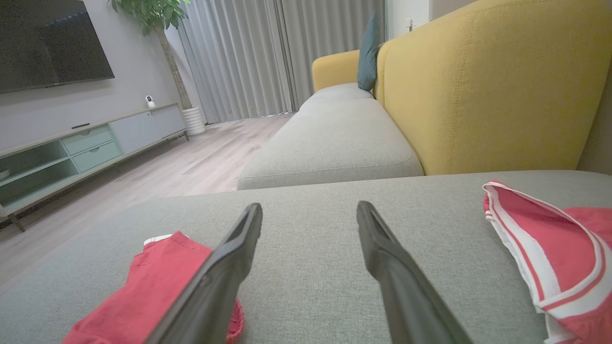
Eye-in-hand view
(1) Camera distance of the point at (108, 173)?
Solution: Looks like 2.430m.
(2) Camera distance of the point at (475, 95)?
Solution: Looks like 0.475m.
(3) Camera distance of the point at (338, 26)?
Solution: Looks like 3.234m.
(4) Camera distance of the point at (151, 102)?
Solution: Looks like 2.921m.
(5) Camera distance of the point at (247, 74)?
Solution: Looks like 3.728m.
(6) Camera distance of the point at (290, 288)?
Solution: Looks like 0.267m.
